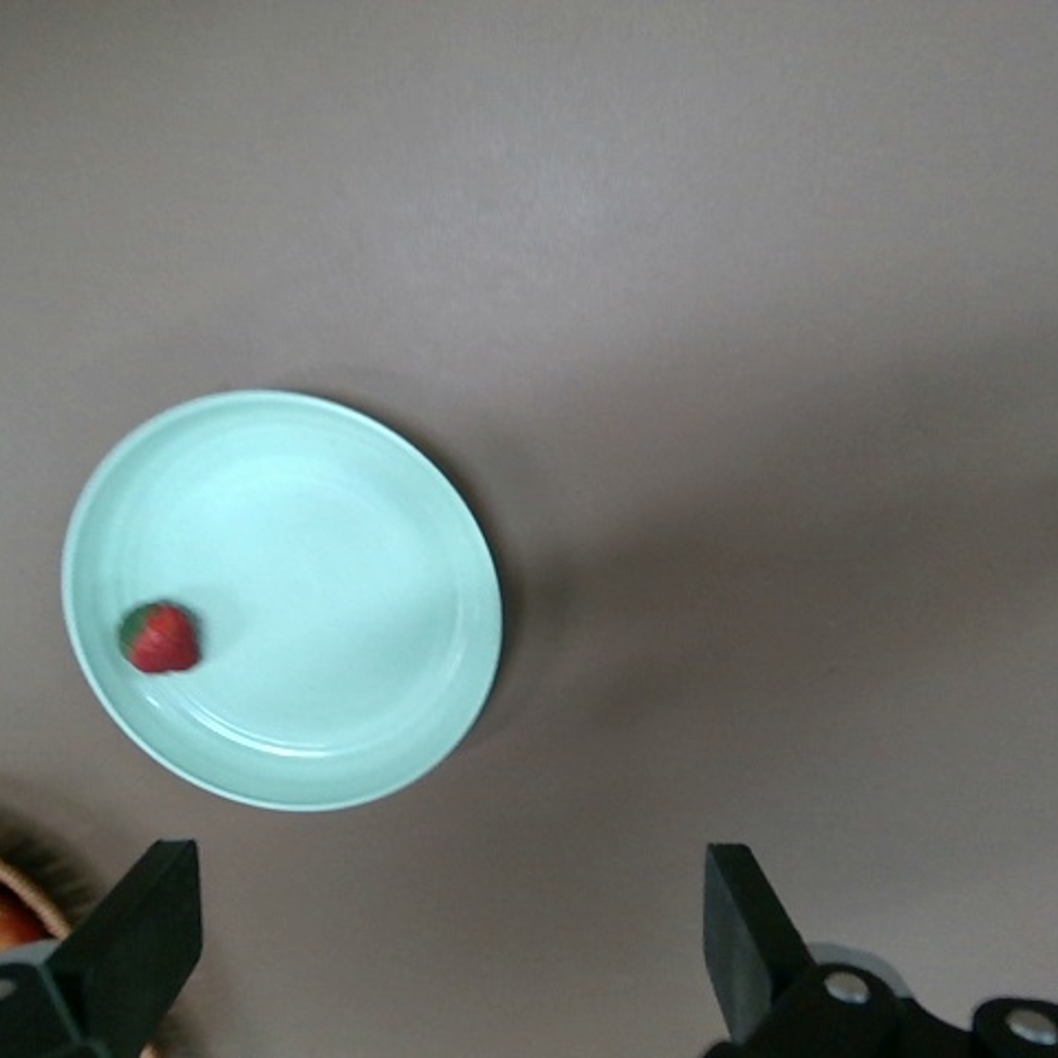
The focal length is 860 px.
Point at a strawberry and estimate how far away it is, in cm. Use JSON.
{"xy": [157, 633], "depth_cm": 38.3}
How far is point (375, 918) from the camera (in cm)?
44.7
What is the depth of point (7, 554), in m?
0.408
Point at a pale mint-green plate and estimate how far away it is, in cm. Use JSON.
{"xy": [329, 560], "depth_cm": 39.1}
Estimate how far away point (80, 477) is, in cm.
39.5
